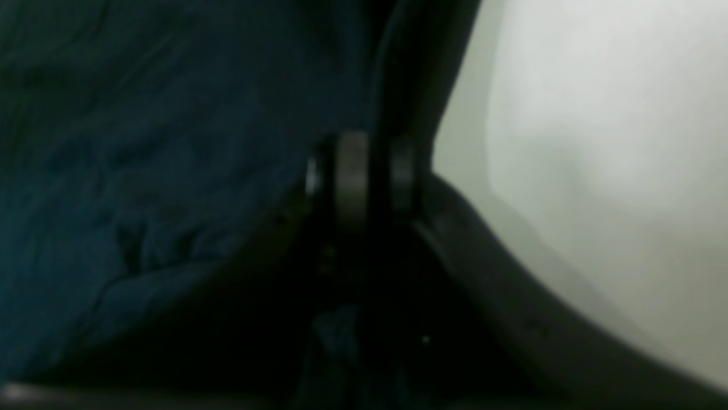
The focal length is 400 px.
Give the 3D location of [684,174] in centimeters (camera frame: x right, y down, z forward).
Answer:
(7.2, -0.7, 8.8)

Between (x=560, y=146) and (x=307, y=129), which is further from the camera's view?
(x=307, y=129)

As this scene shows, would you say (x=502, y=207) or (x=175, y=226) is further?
(x=175, y=226)

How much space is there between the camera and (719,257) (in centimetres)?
8.7

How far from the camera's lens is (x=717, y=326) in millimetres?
88

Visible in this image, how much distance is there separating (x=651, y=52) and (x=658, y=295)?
5.7 cm

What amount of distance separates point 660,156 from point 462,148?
0.156ft

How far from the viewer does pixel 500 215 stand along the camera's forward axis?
112mm

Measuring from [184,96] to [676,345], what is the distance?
205 mm

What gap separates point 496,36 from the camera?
4.24 inches

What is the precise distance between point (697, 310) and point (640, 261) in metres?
0.015

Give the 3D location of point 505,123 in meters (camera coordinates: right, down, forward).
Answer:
(0.039, -0.023, 0.109)

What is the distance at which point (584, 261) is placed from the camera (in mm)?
102

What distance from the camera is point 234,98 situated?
6.85 inches

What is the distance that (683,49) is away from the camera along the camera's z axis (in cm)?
8.5

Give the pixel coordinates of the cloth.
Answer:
[121,142]

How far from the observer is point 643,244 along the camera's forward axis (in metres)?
0.094

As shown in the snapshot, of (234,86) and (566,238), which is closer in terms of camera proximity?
(566,238)
